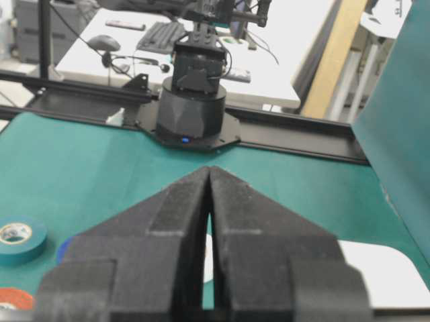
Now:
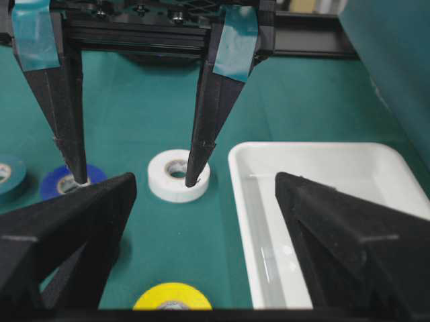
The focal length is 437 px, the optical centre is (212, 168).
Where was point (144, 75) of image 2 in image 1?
[166, 157]
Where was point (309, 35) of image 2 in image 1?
[323, 139]
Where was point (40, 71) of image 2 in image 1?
moved
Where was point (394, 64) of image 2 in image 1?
[404, 174]
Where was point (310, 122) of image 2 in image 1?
[322, 219]
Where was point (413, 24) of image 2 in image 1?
[423, 139]
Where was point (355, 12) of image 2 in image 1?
[367, 123]
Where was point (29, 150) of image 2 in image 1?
[50, 215]
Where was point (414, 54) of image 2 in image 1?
[423, 166]
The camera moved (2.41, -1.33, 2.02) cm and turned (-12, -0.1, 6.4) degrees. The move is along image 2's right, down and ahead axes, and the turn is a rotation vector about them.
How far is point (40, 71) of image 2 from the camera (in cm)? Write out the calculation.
Same point in image 1: it moved, so can't triangulate
Depth ≈ 19.5 cm
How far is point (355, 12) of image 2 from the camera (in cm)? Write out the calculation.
Same point in image 1: (367, 123)
Lens distortion: small
Without the rotation = (367, 123) rotated by (12, 0.1, -6.4) degrees = (364, 9)
Disparity in x = 364 - 355 = 9 px, too small to triangulate
Depth ≈ 84.3 cm
